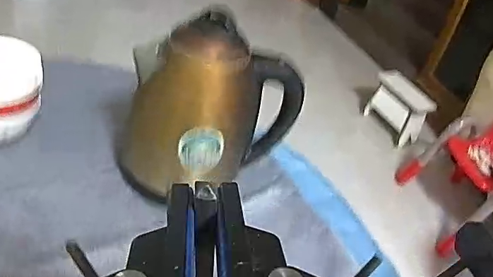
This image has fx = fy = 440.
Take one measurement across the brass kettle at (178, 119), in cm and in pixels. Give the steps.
Actual span ≈ 21.7 cm
Opposite edges: (120, 167), (259, 53)
Span in pixels = √((259 − 120)² + (167 − 53)²) = 180 px
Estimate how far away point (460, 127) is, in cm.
148.4
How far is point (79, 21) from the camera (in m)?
2.198
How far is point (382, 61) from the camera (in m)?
2.542
